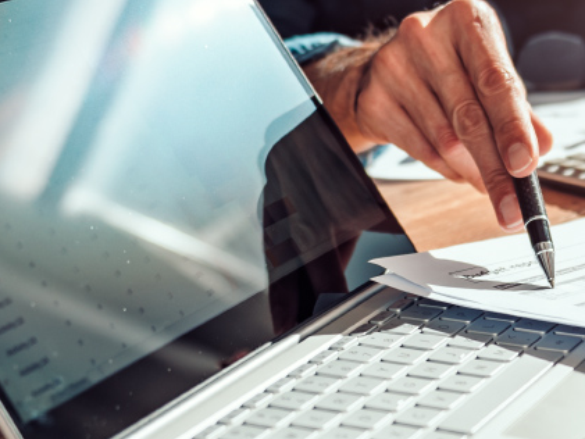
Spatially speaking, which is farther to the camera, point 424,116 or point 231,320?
point 424,116

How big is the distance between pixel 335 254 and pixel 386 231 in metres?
0.07

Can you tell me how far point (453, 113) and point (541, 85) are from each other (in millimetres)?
609

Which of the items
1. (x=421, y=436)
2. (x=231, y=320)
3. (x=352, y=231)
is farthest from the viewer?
(x=352, y=231)

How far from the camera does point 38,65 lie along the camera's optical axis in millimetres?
607

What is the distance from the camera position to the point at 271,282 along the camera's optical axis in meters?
0.65

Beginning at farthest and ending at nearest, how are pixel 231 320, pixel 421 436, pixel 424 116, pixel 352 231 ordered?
1. pixel 424 116
2. pixel 352 231
3. pixel 231 320
4. pixel 421 436

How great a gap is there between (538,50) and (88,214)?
36.8 inches

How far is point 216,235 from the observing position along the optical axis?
2.10 ft

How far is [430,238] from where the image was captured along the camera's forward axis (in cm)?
87

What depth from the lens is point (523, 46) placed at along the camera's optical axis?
1.48m

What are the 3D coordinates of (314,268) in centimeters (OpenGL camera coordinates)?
(1, -3, -68)

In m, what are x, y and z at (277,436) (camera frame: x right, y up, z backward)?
(-0.01, -0.10, -0.51)

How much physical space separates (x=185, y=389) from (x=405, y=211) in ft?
1.43

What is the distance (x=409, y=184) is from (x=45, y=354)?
23.0 inches

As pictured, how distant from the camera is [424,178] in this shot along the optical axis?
107cm

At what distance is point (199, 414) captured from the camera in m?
0.54

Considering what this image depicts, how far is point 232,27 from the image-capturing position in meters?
0.74

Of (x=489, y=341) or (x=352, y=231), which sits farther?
(x=352, y=231)

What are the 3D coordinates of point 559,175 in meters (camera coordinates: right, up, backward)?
(0.22, 0.04, -0.96)

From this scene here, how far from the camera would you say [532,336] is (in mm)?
617

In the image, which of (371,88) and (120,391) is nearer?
(120,391)
